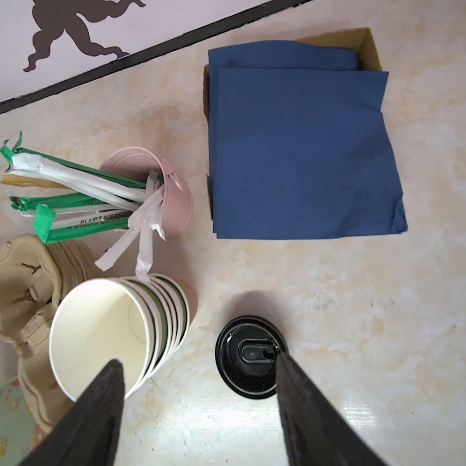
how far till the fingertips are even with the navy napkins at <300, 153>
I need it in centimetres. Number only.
25.5
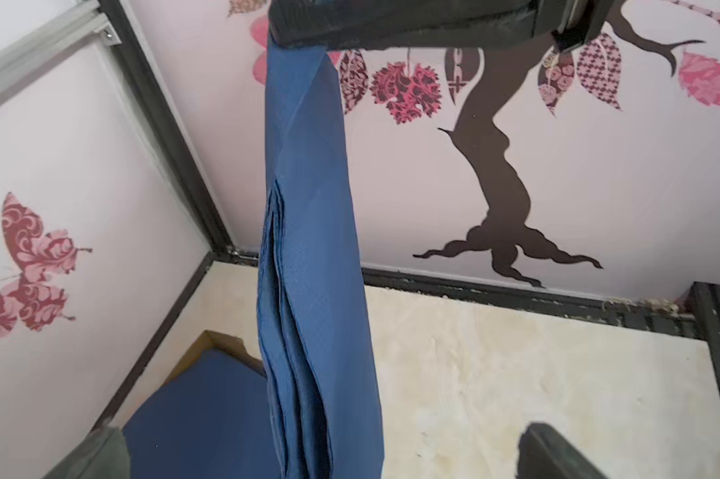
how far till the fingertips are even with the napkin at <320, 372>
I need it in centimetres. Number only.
4.6
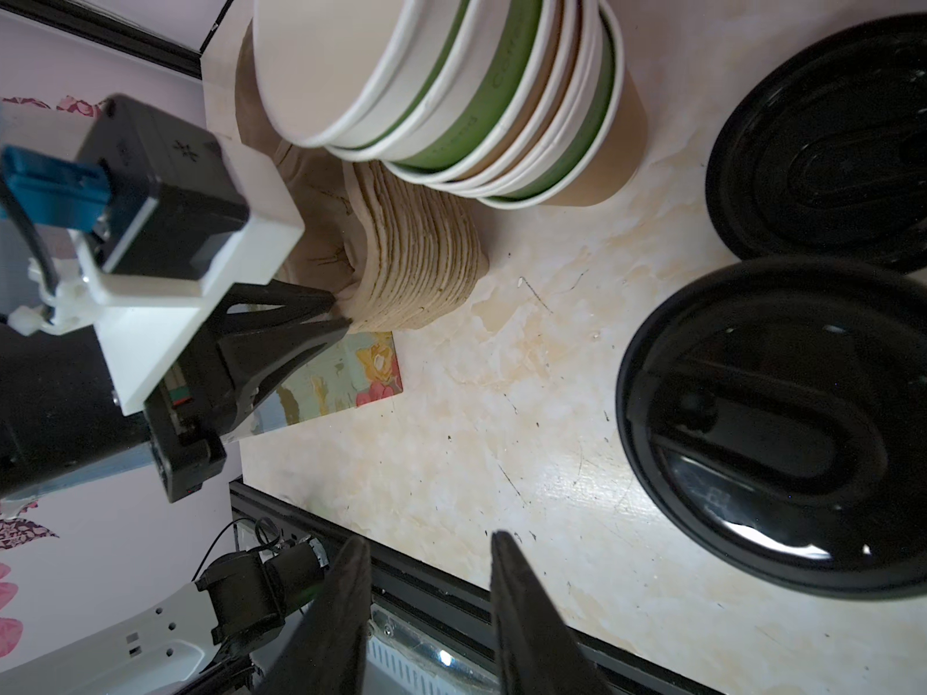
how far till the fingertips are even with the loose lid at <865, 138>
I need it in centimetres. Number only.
11.1
